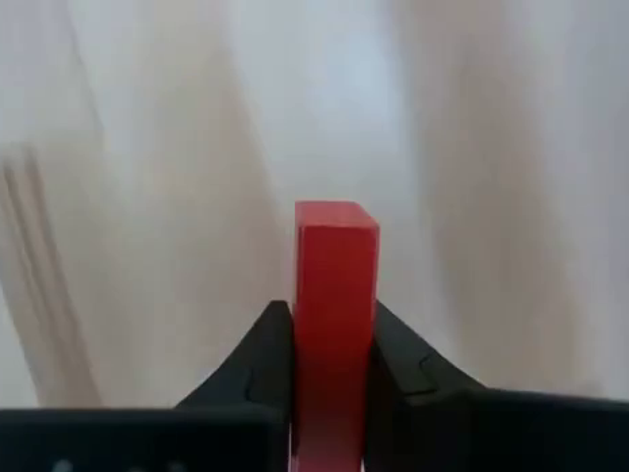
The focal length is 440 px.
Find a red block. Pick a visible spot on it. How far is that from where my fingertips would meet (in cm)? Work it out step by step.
Where the fingertips would meet: at (309, 319), depth ≈ 10.9 cm
Red block: at (334, 304), depth ≈ 7.8 cm
Ahead = object depth − fingertip depth = 7.8 − 10.9 = -3.1 cm
Right of the fingertips ≈ 0.1 cm
Down from the fingertips ≈ -0.8 cm
Total distance = √(ahead² + right² + down²) = √((-3.1)² + 0.1² + (-0.8)²) = 3.2 cm
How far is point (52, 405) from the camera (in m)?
0.142
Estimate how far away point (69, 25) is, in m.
0.133
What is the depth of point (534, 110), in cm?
13.4
